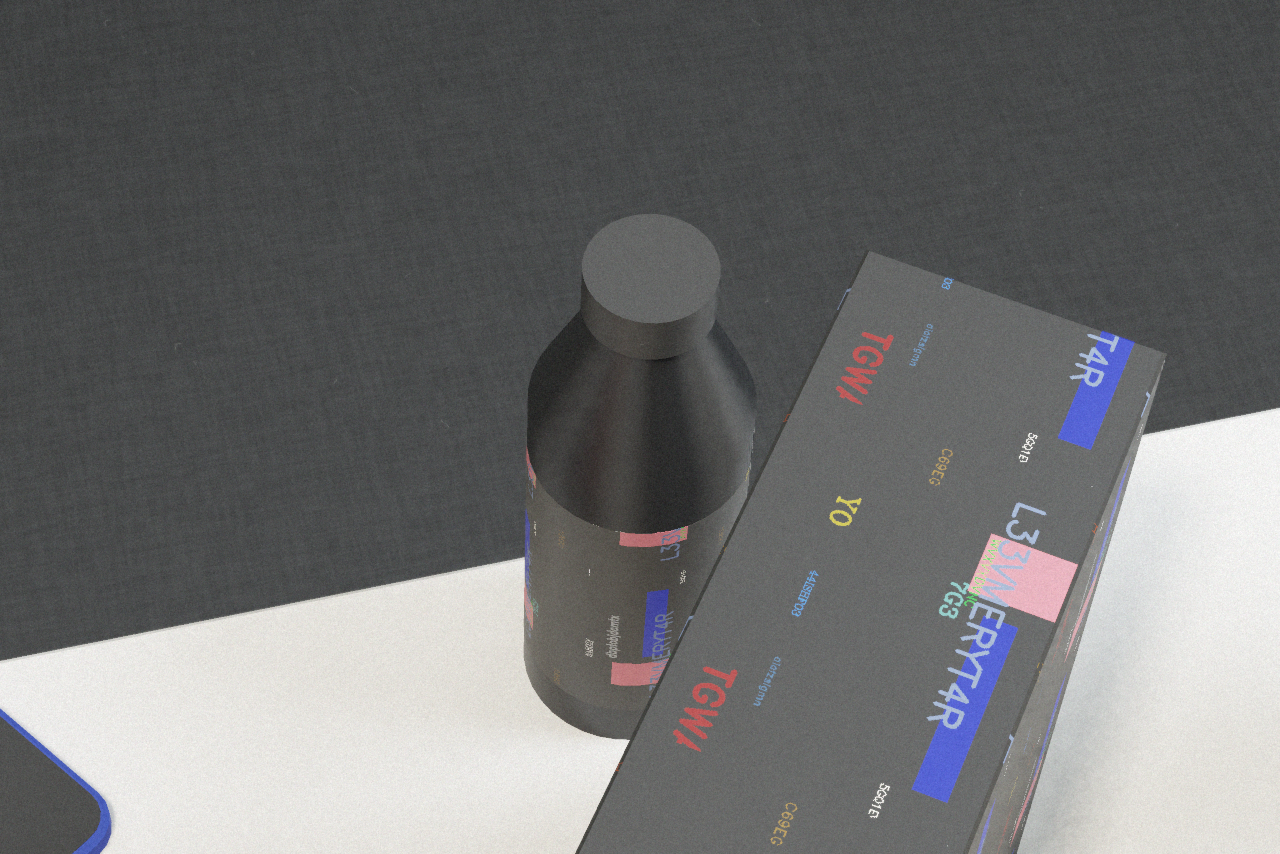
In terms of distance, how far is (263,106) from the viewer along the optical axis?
5.741ft

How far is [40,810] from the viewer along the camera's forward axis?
0.75 meters

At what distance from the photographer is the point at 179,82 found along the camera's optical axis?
5.767 feet

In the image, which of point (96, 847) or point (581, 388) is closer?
point (581, 388)

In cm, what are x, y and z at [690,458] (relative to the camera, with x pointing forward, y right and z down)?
(68.8, 1.1, 0.7)

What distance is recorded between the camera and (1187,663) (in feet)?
2.63

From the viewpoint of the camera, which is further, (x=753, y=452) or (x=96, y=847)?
(x=753, y=452)

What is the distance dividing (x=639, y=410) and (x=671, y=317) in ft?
0.10

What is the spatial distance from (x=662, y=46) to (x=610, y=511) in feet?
3.67

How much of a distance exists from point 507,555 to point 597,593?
2.815ft

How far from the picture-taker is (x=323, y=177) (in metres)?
1.72

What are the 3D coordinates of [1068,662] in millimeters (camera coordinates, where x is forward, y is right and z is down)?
(655, 91, 50)

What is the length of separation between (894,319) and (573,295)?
3.586ft

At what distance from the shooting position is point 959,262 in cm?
170.5

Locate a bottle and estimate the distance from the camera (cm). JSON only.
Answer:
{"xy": [630, 470], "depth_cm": 68.7}

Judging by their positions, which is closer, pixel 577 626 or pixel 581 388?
pixel 581 388

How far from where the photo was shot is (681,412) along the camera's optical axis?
680 mm

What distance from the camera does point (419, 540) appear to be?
1.58 metres
